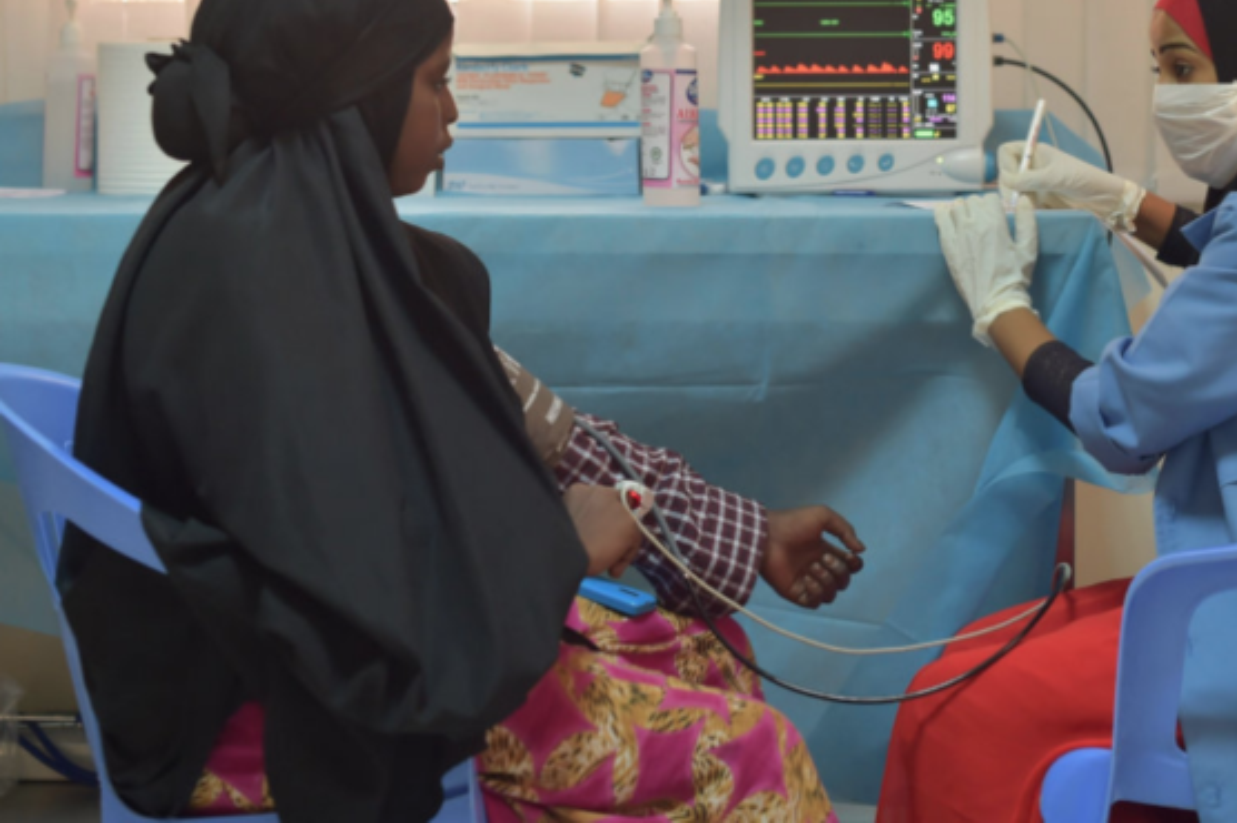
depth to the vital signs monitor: 7.9 ft
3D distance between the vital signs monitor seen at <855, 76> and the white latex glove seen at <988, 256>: 1.5 ft
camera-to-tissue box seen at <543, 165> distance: 8.0 ft
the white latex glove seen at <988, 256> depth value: 6.7 ft
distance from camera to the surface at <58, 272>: 6.8 ft
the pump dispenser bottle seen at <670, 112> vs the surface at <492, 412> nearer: the surface at <492, 412>
